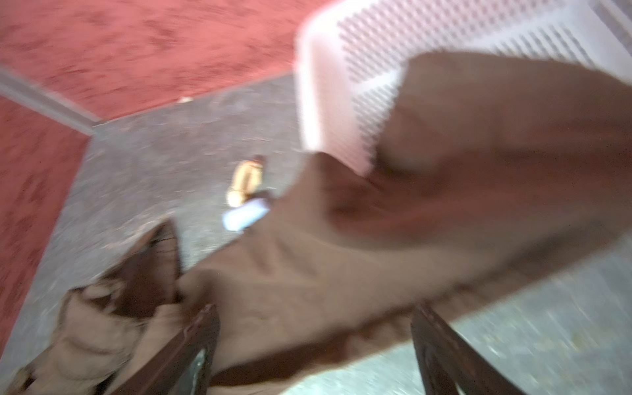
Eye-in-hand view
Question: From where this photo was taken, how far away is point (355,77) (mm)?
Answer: 328mm

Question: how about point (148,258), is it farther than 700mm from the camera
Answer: no

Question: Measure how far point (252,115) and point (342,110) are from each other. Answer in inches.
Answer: 7.3in

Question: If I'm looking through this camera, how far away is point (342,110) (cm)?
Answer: 30.5cm

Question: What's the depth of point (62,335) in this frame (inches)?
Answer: 10.9in

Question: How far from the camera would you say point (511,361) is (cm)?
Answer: 19.6cm

